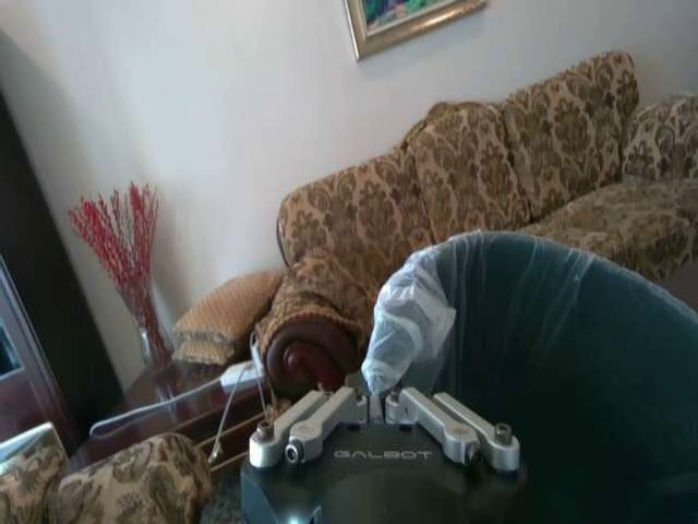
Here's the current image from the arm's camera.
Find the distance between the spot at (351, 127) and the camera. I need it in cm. ~206.5 cm.
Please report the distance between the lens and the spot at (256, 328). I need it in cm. ~140.7 cm.
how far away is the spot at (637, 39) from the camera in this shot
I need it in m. ~2.239 m.
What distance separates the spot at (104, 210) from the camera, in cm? ~177.4 cm.
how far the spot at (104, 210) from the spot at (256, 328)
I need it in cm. ~103.0 cm.
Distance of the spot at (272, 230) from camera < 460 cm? Yes.
